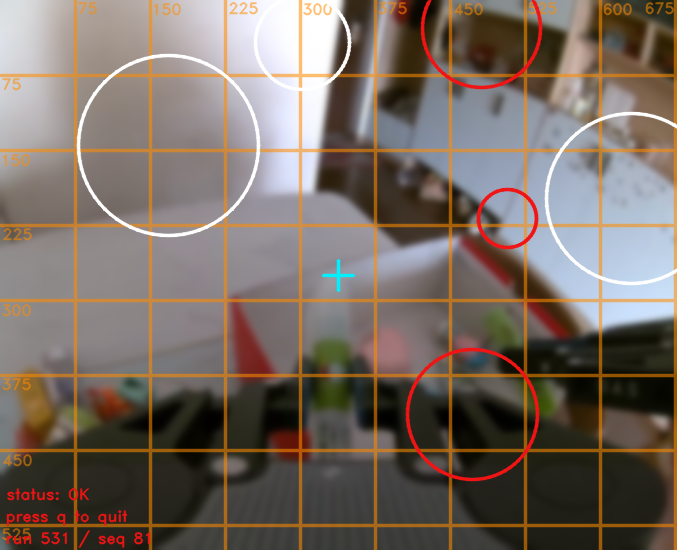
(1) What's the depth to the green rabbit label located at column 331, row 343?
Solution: 0.150 m
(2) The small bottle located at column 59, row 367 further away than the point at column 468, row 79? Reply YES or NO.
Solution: NO
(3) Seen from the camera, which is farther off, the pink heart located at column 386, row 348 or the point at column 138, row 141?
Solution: the point at column 138, row 141
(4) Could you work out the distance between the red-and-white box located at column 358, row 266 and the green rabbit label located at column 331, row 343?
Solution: 0.170 m
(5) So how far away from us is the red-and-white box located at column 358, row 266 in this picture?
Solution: 0.314 m
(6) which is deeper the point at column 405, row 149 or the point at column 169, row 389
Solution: the point at column 405, row 149
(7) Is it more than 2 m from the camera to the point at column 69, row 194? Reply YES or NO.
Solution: NO
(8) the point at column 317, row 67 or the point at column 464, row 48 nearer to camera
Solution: the point at column 317, row 67
